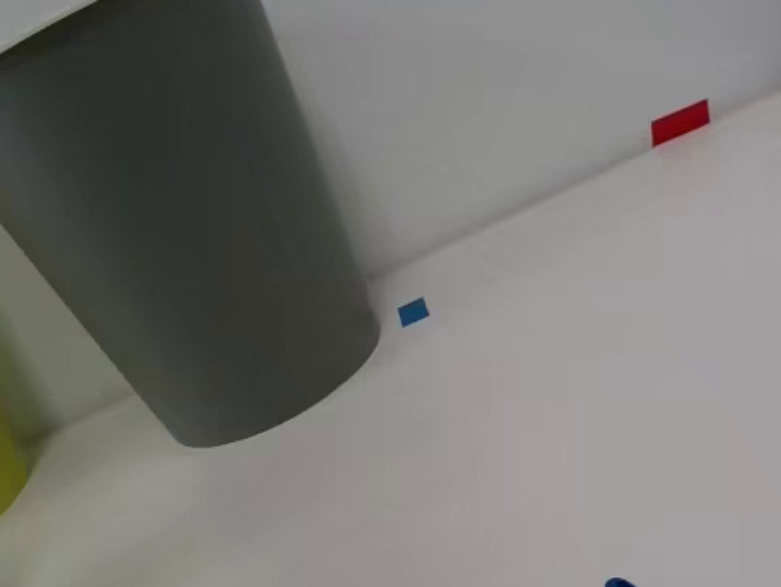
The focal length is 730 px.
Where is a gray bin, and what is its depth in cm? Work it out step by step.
Position in the image: (169, 163)
Edges: (70, 14), (274, 423)
Span in pixels = √((274 - 70)² + (423 - 14)²) = 457 px
Physical span ≈ 22.7 cm
Depth = focal length × physical span / span in pixels = 730 × 22.7 / 457 = 36.3 cm
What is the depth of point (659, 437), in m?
0.264
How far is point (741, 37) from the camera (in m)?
0.526
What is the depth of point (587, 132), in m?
0.548
